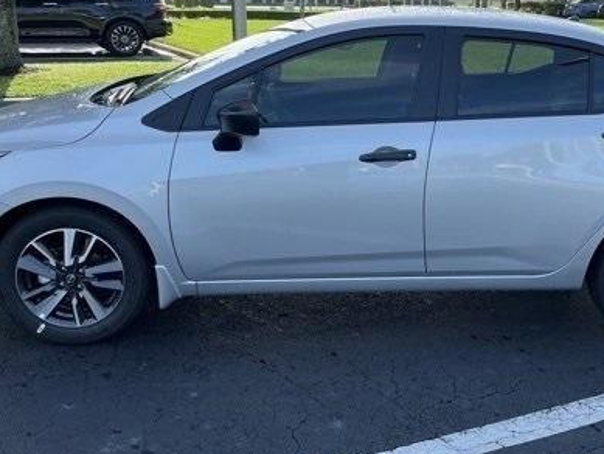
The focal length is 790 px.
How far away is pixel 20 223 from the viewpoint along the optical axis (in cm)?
376

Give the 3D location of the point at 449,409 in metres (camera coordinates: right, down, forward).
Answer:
(0.61, 0.75, 3.30)

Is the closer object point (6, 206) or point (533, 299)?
point (6, 206)

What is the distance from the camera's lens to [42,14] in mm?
16877

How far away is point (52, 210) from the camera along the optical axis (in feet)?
12.3

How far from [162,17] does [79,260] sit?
47.7 ft

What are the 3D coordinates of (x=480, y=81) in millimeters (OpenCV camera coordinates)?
(845, -687, 3677)

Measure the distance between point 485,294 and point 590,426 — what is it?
1.39m

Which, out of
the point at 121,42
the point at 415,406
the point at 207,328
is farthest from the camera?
the point at 121,42

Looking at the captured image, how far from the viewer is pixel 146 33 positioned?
17.2 metres

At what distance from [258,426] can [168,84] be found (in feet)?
5.56

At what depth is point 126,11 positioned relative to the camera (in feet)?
55.4

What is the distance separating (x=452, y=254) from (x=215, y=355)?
1.21m

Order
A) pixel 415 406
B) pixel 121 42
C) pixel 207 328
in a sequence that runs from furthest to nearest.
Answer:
1. pixel 121 42
2. pixel 207 328
3. pixel 415 406

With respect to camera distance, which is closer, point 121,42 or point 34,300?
point 34,300

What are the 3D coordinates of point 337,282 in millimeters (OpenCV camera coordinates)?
(171, 260, 3788)

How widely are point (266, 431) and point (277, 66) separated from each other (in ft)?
5.33

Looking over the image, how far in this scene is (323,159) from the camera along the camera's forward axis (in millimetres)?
3561

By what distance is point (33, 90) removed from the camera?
11.0 meters

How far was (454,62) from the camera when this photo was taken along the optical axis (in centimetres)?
368

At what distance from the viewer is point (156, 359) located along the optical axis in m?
3.78

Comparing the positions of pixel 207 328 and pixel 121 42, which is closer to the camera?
pixel 207 328

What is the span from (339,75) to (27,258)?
168 cm
